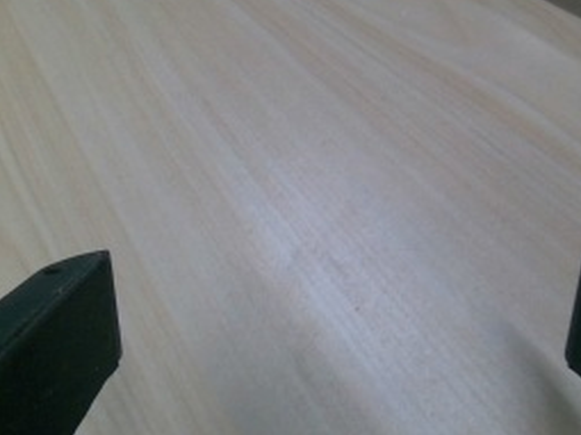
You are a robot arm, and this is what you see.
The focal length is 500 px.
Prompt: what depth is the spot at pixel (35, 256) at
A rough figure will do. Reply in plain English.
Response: Maybe 149 mm.

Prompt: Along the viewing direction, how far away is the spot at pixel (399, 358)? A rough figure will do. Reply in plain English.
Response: Close to 115 mm.

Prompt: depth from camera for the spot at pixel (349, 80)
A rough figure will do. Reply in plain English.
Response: It's roughly 172 mm from the lens.

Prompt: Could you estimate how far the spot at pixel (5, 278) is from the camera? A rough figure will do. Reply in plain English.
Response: Roughly 146 mm from the viewpoint.

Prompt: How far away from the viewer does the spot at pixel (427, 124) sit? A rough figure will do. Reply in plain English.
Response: Estimated at 155 mm.

